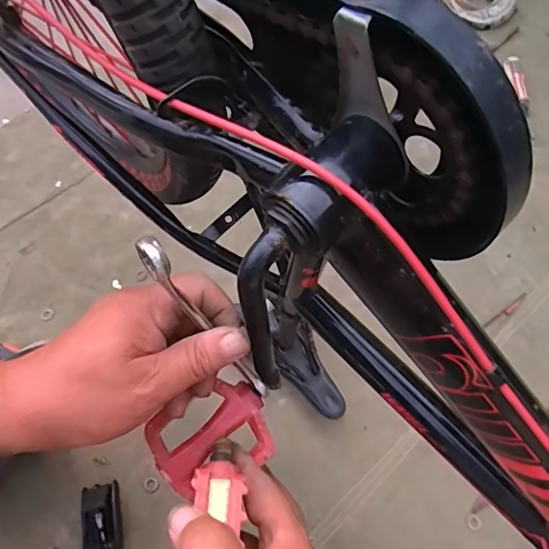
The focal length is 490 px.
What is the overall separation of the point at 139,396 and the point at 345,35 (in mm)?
203

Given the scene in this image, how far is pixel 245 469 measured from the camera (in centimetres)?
30.1

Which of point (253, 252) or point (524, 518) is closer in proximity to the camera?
point (253, 252)

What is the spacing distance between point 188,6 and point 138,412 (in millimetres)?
228

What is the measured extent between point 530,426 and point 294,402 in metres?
0.47

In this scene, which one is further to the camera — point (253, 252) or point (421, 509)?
point (421, 509)

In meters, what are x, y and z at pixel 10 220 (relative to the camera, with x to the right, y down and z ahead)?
(-0.453, -0.093, 0.843)

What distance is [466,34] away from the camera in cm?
20.1

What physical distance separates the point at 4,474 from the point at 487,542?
2.140 ft

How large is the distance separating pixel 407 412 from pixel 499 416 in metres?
0.15

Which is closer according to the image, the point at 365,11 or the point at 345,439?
the point at 365,11

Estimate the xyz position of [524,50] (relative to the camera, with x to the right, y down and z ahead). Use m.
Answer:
(0.520, -0.465, 1.020)

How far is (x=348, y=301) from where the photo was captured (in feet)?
1.87

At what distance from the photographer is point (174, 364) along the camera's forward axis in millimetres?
266

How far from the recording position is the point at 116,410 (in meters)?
0.25

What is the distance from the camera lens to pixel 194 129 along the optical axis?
290 mm

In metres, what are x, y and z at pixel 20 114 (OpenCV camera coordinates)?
(-0.484, -0.305, 0.938)

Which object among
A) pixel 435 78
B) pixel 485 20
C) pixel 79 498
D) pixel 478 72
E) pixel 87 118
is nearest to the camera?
pixel 478 72

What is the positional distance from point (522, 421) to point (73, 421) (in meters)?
0.25

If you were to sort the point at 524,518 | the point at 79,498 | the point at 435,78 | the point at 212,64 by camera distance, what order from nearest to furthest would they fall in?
the point at 435,78 → the point at 212,64 → the point at 524,518 → the point at 79,498

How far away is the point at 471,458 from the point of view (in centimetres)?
43.3

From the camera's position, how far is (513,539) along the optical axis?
647 mm

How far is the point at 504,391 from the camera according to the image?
0.28m
